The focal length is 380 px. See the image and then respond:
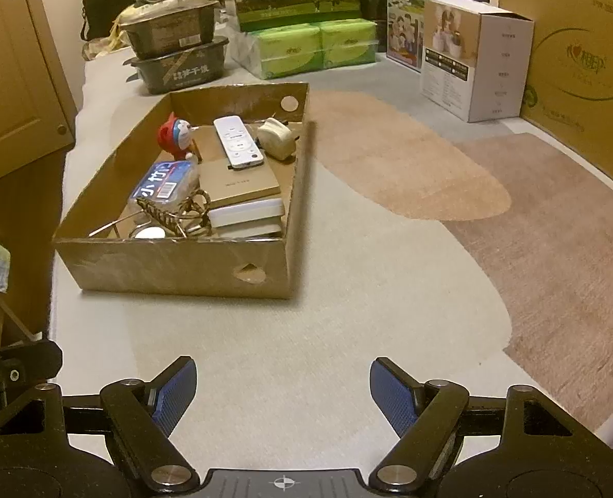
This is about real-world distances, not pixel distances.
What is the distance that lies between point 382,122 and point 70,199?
0.47 m

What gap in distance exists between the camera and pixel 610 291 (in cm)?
29.9

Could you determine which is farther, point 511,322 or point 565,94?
point 565,94

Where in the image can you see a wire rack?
[176,217]

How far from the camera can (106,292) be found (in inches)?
12.96

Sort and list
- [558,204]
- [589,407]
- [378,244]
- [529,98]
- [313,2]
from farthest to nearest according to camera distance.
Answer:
[313,2] > [529,98] > [558,204] > [378,244] > [589,407]

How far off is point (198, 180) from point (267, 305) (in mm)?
200

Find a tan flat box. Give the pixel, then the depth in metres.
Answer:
(235, 181), 0.429 metres

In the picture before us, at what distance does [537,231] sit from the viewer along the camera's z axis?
36.6 cm

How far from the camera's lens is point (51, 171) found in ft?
5.03

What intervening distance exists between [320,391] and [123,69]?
1045mm

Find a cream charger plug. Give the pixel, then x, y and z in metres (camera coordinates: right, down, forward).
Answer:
(277, 137), at (-0.033, -0.132, 0.444)

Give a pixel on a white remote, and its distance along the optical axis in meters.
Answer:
(236,142), 0.477 meters

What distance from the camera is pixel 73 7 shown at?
1274mm

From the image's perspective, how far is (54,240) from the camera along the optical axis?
0.29 metres

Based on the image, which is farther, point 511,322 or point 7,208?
point 7,208

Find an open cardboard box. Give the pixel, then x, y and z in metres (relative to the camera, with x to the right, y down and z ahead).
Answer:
(181, 266), at (-0.100, 0.013, 0.296)

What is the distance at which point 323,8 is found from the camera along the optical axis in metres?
0.71

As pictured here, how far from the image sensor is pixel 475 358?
0.873ft

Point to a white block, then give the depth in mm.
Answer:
(248,213), 316 mm

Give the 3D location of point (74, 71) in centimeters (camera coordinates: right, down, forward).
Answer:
(-110.2, -88.3, 147.7)

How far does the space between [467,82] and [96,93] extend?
0.83 meters

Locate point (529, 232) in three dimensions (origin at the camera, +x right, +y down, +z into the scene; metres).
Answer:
(0.242, -0.021, 0.367)
